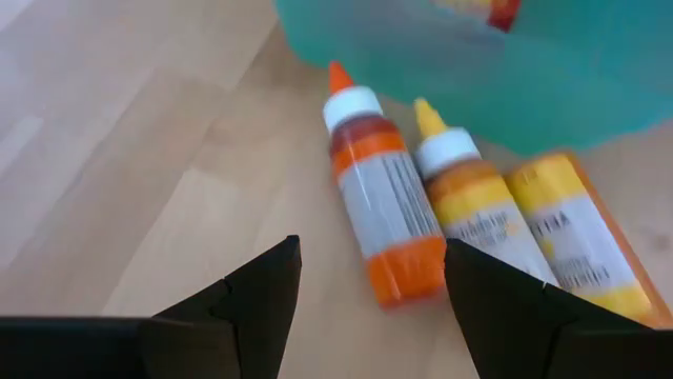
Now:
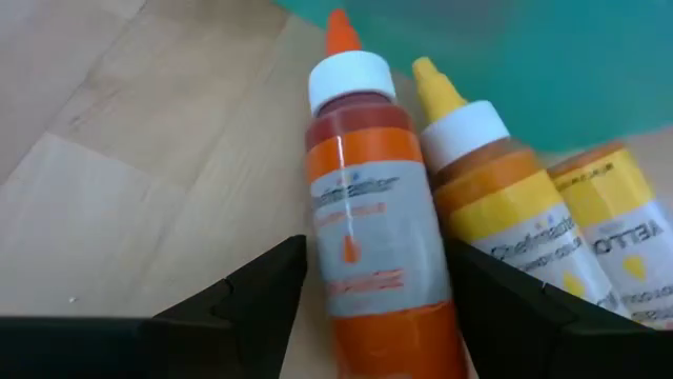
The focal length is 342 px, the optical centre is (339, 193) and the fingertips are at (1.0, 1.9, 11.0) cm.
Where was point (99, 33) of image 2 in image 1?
[215, 103]
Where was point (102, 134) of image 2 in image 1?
[218, 166]
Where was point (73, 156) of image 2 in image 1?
[203, 181]
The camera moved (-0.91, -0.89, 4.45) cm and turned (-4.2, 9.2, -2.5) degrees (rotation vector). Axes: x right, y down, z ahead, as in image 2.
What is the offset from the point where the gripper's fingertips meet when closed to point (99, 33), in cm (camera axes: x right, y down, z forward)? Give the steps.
Match in image 1: (215, 103)
Lens distortion: small
Corrected for the turn = (215, 103) rotated by (4.2, -9.2, 2.5) degrees = (150, 60)
Parallax in x = 150 - 99 = 51 px
Pixels from centre = 150 - 339 = -189 px
Depth = (focal length * move right - pixels from centre * move ahead) / parallax = (342 * (-0.91) - (-189) * 4.45) / 51 = (-311.22 - (-841.05)) / 51 = 529.83 / 51 = 10.4 cm
Right of the camera = (x - centre x) * depth / focal length = (99 - 339) * 10.4 / 342 = -7.3 cm
Down from the camera = (y - centre y) * depth / focal length = (33 - 193) * 10.4 / 342 = -4.9 cm
Offset = (right, down, depth) - fingertips = (-7.3, -4.9, 10.4) - (1.0, 1.9, 11.0) = (-8.3, -6.8, -0.6) cm
Between the fingers? no
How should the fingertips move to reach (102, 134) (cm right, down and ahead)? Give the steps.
Match in image 1: (218, 166)
Lens distortion: small
Corrected for the turn = (218, 166) rotated by (4.2, -9.2, 2.5) degrees = (152, 131)
Parallax in x = 152 - 102 = 50 px
Pixels from centre = 152 - 339 = -187 px
Depth = (focal length * move right - pixels from centre * move ahead) / parallax = (342 * (-0.91) - (-187) * 4.45) / 50 = (-311.22 - (-832.15)) / 50 = 520.93 / 50 = 10.4 cm
Right of the camera = (x - centre x) * depth / focal length = (102 - 339) * 10.4 / 342 = -7.2 cm
Down from the camera = (y - centre y) * depth / focal length = (134 - 193) * 10.4 / 342 = -1.8 cm
Offset = (right, down, depth) - fingertips = (-7.2, -1.8, 10.4) - (1.0, 1.9, 11.0) = (-8.2, -3.7, -0.6) cm
Between the fingers? no
